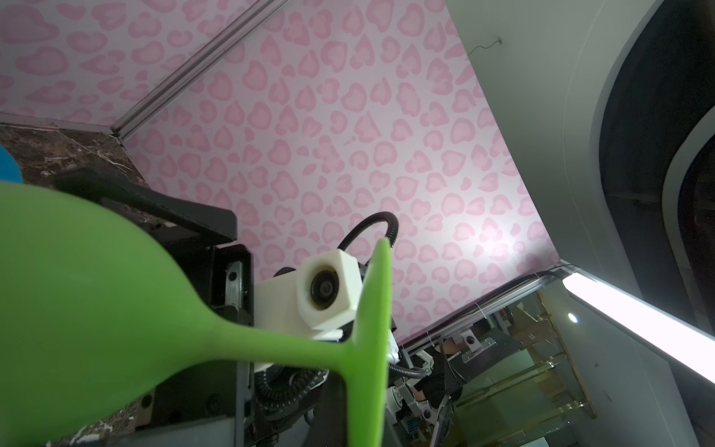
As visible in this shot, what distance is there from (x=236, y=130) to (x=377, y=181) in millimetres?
445

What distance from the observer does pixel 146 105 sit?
702mm

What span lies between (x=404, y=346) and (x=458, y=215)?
44.8 centimetres

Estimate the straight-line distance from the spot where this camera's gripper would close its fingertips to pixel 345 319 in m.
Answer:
0.040

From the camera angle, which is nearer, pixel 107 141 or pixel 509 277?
pixel 107 141

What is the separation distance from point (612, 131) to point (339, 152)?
7.264ft

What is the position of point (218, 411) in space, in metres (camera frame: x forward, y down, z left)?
(0.120, 0.085, 0.062)

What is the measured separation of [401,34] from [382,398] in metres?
0.814

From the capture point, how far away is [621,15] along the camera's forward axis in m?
1.294

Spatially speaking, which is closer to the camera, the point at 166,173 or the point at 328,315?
the point at 328,315

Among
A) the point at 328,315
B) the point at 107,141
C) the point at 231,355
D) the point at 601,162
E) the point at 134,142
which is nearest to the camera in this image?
the point at 231,355

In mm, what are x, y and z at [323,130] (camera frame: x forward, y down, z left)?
(739, -258, 73)

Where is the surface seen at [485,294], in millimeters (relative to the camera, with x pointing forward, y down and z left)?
(823, 218, -455)

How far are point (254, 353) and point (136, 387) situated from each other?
1.41 inches

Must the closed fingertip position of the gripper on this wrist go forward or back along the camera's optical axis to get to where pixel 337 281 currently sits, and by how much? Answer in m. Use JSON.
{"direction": "forward", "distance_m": 0.044}

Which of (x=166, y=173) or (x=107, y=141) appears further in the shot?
(x=166, y=173)

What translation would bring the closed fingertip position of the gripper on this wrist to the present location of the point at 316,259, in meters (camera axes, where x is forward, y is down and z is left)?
(0.053, -0.031, 0.018)

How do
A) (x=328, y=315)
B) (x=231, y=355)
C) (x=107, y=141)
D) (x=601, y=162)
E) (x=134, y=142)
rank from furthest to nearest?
(x=601, y=162) > (x=134, y=142) > (x=107, y=141) > (x=328, y=315) > (x=231, y=355)

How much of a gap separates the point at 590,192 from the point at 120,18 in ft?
9.331

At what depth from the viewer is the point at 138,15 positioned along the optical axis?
0.493 meters

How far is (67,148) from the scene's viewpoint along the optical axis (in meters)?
0.557

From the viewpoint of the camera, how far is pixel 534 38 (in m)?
1.752

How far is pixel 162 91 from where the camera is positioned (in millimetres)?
694

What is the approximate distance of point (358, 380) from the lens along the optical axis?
0.070m

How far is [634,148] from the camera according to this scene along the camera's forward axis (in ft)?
5.944

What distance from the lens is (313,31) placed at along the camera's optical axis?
67.6 cm

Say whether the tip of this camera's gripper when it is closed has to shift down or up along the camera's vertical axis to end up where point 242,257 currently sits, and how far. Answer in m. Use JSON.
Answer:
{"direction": "up", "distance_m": 0.028}
